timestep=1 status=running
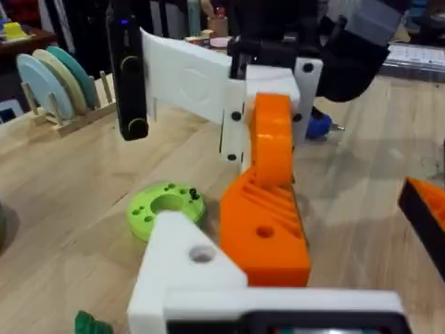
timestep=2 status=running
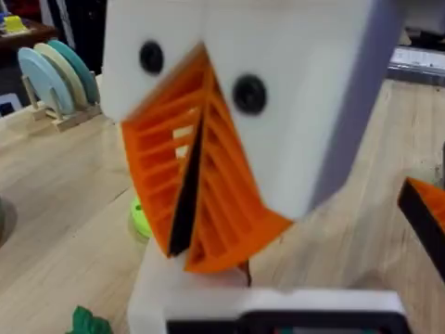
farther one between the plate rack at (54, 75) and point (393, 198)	The plate rack at (54, 75).
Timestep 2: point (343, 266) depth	34.0 cm.
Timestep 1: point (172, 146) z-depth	53.8 cm.
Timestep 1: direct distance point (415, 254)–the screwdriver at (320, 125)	23.9 cm.
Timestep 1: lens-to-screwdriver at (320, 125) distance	51.8 cm.
